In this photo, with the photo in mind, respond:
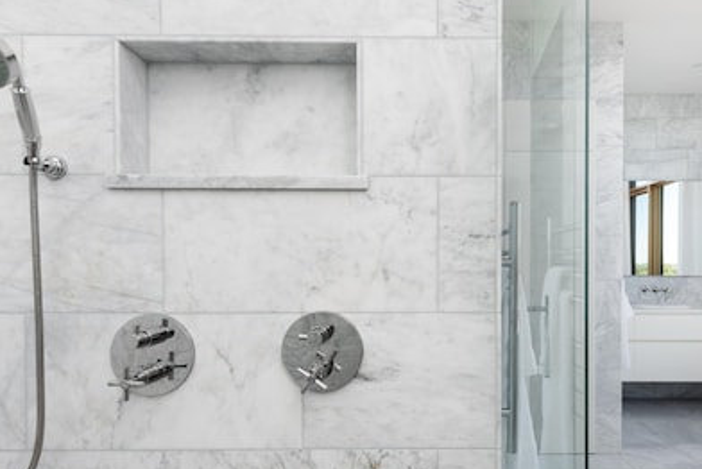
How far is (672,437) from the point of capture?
11.8 feet

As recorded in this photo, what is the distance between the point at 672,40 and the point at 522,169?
122 inches

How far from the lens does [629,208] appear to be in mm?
4776

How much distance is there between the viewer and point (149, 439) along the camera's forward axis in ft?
4.74

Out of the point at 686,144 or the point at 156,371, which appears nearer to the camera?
the point at 156,371

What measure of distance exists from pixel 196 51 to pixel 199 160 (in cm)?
26

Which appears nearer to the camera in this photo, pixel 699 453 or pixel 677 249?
pixel 699 453

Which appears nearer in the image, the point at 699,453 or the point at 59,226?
the point at 59,226

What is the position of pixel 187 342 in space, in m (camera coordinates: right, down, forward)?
(-0.39, 0.27, 1.45)

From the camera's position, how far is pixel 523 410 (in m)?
1.38

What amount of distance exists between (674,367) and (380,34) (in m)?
3.85

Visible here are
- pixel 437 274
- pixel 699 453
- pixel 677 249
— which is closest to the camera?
pixel 437 274

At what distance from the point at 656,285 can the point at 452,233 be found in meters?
4.12

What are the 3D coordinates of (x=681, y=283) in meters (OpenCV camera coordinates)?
(2.91, 0.43, 4.66)

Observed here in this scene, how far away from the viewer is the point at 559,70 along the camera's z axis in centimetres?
129

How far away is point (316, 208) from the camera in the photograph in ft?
4.67

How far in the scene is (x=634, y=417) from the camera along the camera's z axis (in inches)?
163

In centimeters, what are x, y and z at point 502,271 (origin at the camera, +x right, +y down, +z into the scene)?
(38, 9, 137)

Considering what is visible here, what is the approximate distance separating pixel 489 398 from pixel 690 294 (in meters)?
4.23

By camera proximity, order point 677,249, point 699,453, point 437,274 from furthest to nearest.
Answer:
point 677,249, point 699,453, point 437,274

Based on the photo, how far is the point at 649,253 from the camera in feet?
15.5

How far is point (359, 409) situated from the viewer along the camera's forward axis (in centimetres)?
138

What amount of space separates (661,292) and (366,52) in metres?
4.31
